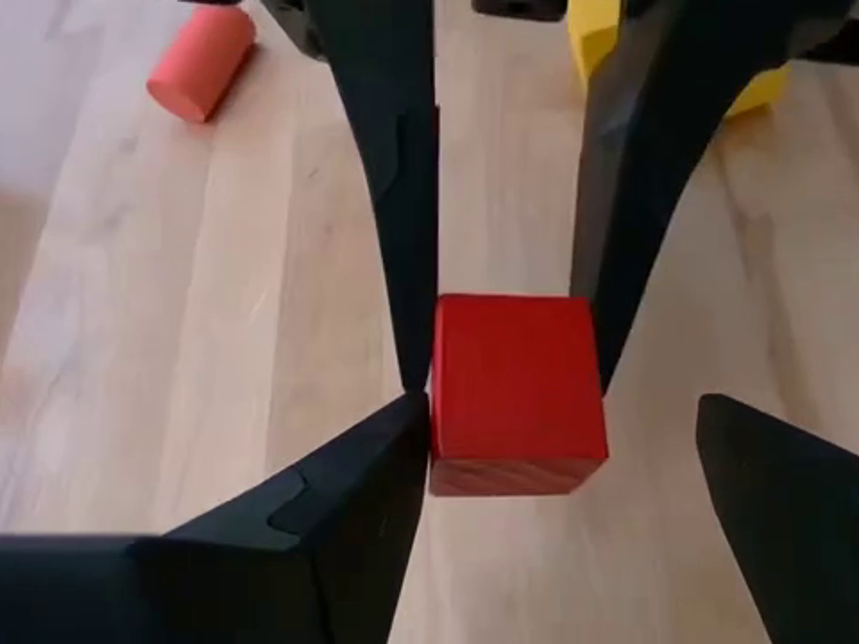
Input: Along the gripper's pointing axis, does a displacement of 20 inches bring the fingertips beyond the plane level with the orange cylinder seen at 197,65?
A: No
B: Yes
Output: B
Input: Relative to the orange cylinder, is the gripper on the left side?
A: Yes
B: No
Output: B
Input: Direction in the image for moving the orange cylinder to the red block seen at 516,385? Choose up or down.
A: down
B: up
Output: A
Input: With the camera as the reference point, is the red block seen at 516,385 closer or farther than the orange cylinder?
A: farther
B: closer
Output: B
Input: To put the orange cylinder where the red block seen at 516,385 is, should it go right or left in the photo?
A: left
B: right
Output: B
